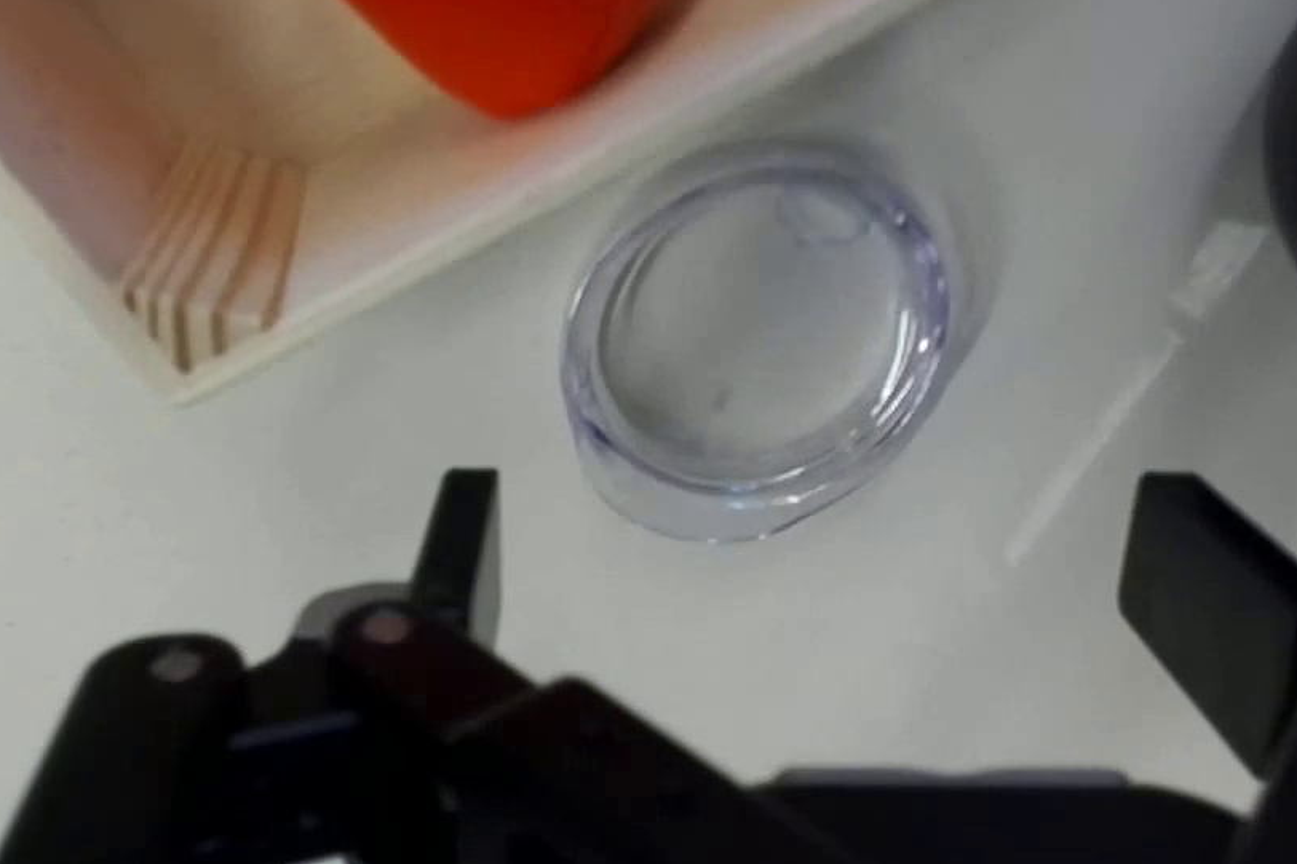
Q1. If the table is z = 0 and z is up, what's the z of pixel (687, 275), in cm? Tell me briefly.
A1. It's 0.0 centimeters up.

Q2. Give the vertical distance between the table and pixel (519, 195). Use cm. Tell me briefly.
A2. It's 6.2 centimeters up.

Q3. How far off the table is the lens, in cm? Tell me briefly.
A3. It's 20.2 centimeters up.

